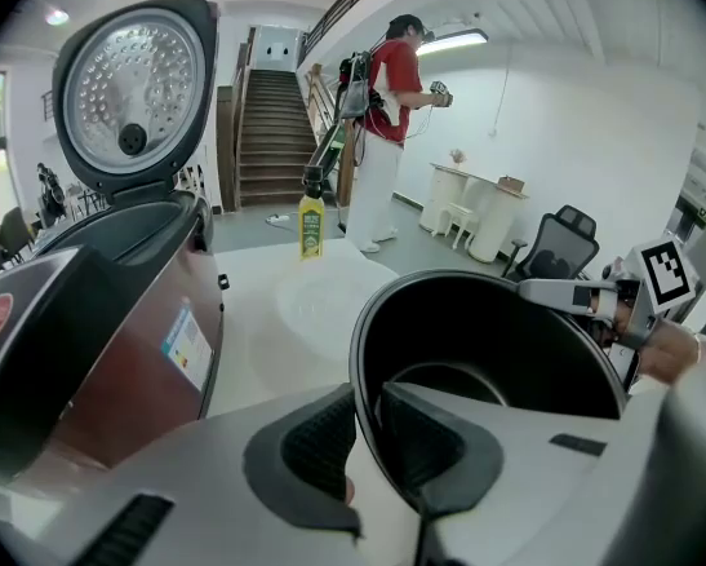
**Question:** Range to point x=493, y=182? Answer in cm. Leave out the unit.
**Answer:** 144.7

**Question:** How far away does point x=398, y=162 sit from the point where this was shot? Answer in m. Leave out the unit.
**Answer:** 1.112

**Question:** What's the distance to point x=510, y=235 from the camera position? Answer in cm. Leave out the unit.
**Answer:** 171.0

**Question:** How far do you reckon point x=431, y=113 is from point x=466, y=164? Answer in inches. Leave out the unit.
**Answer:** 43.6

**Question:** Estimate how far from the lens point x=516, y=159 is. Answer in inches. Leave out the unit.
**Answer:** 56.6

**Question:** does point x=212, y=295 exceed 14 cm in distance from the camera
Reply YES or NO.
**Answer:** YES

